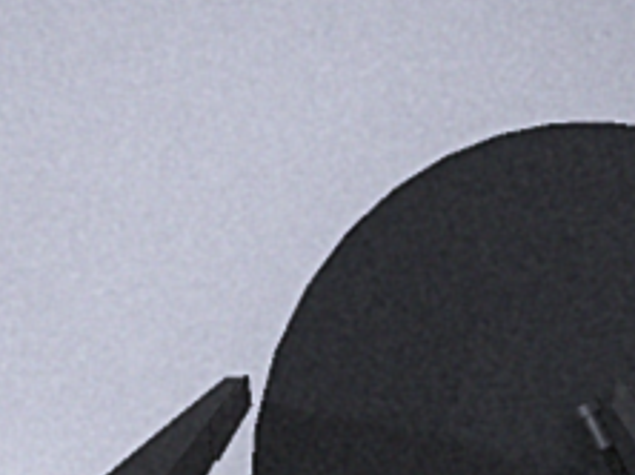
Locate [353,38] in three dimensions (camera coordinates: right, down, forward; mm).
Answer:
(13, -89, 241)

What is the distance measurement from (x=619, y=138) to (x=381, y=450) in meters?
0.14

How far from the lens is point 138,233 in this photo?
0.662 feet

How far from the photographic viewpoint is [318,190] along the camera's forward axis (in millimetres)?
202

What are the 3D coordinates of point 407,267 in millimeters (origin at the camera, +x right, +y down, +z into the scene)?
(27, 9, 166)

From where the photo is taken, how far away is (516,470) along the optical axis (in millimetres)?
143

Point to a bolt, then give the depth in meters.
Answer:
(604, 444), 0.136 meters

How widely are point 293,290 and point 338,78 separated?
96mm

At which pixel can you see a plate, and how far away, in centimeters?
[484, 450], 14.7 centimeters

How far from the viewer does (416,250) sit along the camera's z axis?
0.17m

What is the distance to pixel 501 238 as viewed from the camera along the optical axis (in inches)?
6.79

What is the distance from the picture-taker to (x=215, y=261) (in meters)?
0.19

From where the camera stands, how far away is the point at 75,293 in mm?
193

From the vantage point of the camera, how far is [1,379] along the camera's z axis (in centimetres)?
18.0
